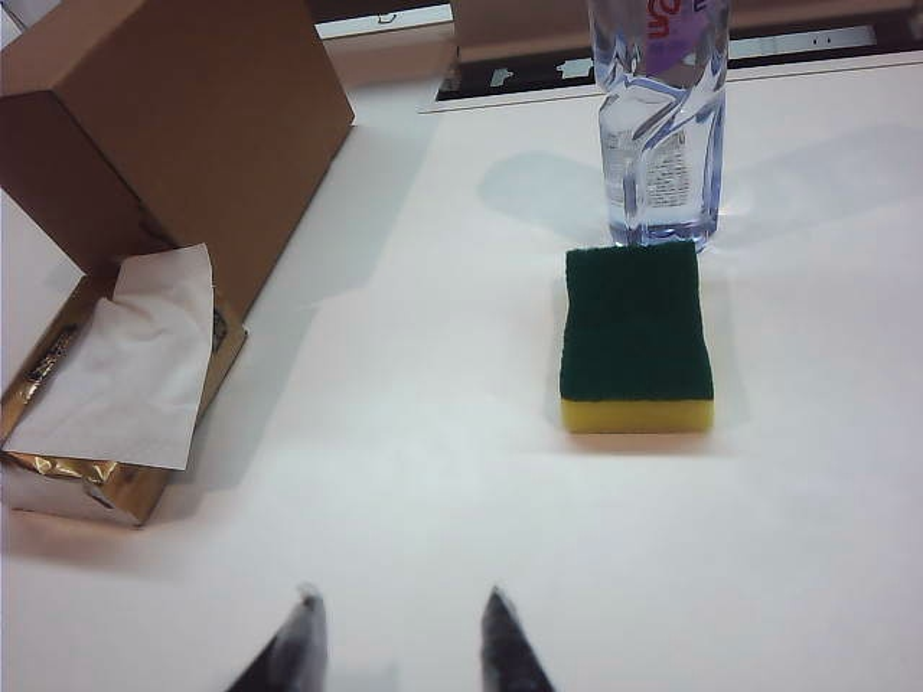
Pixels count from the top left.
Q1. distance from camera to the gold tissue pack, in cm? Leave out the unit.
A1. 34.2

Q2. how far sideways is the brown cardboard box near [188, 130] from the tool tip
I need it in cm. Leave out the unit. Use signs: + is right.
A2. -16.3

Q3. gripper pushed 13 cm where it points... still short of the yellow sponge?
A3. Yes

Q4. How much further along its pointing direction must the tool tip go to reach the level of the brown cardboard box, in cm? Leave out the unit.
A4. 32.9

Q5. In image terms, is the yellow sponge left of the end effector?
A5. No

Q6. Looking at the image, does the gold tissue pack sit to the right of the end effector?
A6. No

